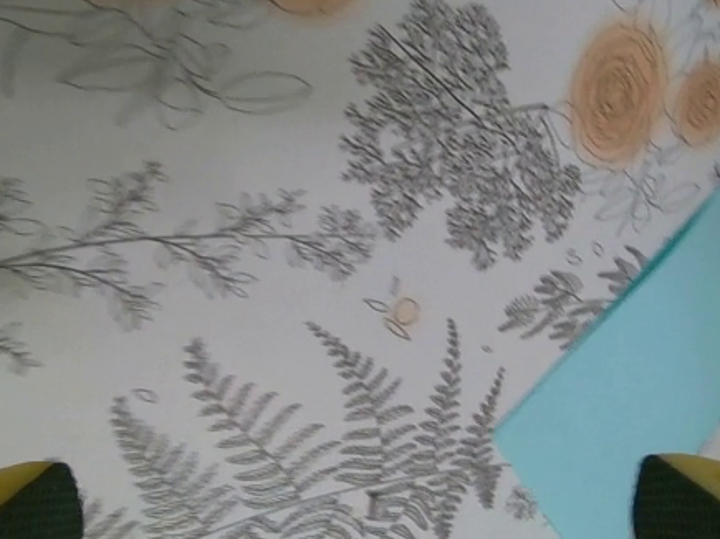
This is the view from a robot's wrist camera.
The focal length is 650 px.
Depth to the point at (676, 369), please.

24.4 centimetres

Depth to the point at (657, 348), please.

23.4 centimetres

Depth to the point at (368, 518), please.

18.4 centimetres

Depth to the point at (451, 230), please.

17.1 centimetres

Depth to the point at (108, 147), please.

12.2 centimetres

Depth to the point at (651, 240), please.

21.5 centimetres

